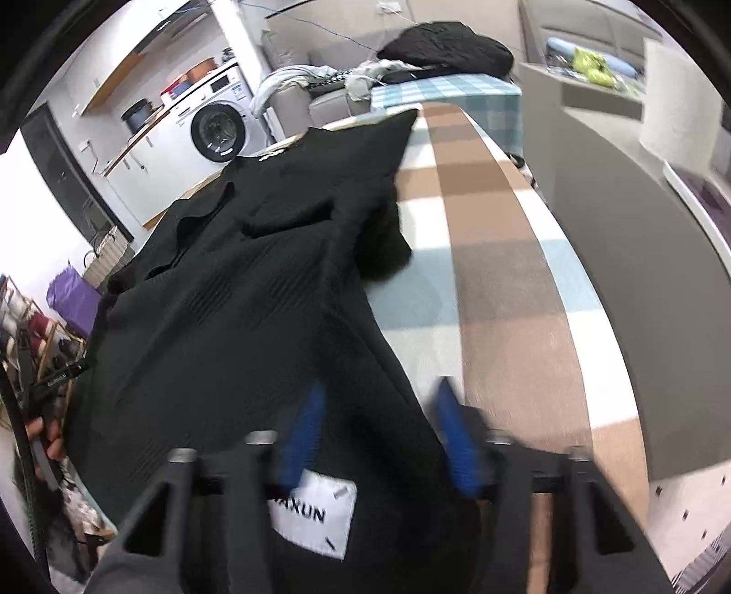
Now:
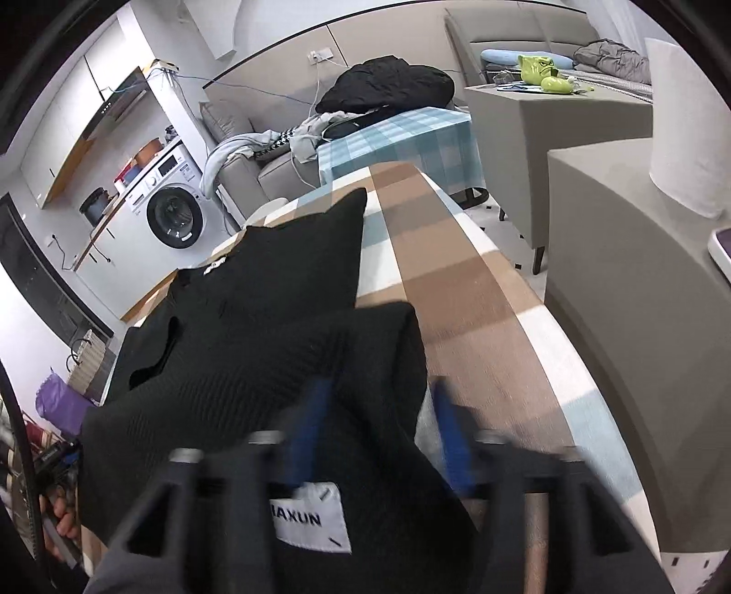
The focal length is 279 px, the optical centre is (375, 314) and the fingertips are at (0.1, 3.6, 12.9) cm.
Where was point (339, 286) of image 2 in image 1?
[380, 174]
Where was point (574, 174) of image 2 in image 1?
[584, 130]
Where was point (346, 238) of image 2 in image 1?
[398, 135]
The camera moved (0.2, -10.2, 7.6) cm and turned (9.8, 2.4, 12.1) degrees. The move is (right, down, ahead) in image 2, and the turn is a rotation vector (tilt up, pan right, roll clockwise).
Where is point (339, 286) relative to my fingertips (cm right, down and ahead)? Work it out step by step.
Same point in image 1: (380, 174)
Lens distortion: too large to triangulate
Estimated depth ≈ 23.6 cm
Right of the camera = (x - centre x) · depth / focal length = (339 - 375) · 23.6 / 279 = -3.0 cm
Down from the camera = (y - centre y) · depth / focal length = (286 - 314) · 23.6 / 279 = -2.4 cm
From the fingertips = (right, down, depth) - fingertips = (-3.0, -2.4, 23.6) - (0.1, 3.6, 12.9) = (-3.1, -6.0, 10.7) cm
If I closed now, would that point be between the fingertips? no
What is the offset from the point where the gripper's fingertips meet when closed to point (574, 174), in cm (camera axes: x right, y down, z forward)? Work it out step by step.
Same point in image 1: (584, 130)
Lens distortion: too large to triangulate
Estimated depth ≈ 17.5 cm
Right of the camera ≈ 17.4 cm
Down from the camera ≈ -12.3 cm
From the fingertips = (right, down, depth) - fingertips = (17.4, -12.3, 17.5) - (0.1, 3.6, 12.9) = (17.3, -15.9, 4.6) cm
If I closed now, would that point be between the fingertips? no
